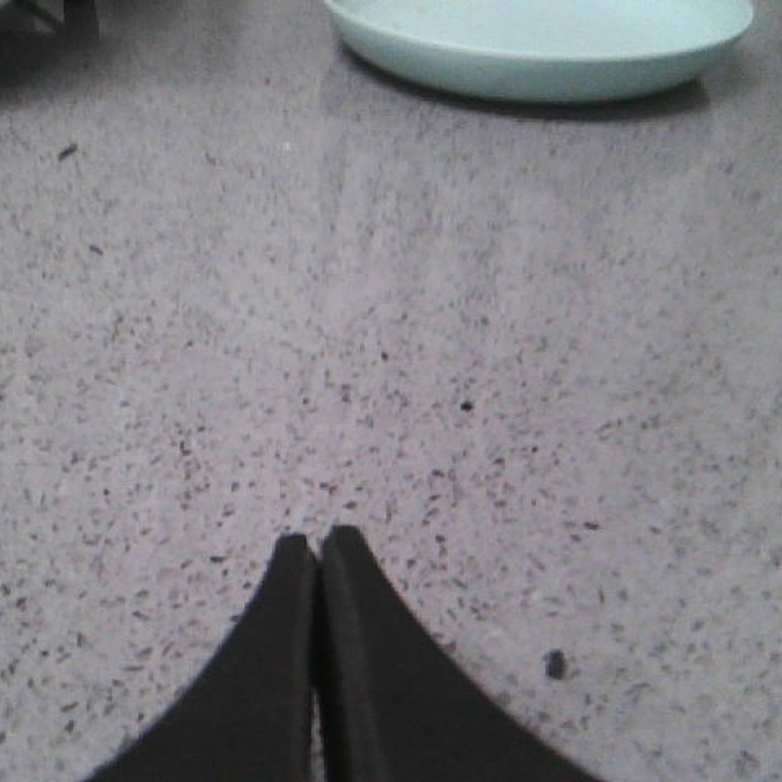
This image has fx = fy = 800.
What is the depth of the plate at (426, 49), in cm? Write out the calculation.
Physical size ≈ 15.7 cm
Edge pixels: (354, 51), (727, 51)
Size in pixels = 727 - 354 = 373 px
Depth = focal length · physical size / size in pixels = 800 · 15.7 / 373 = 33.7 cm
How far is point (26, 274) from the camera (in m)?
0.242
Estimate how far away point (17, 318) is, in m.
0.224
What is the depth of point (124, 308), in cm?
22.9
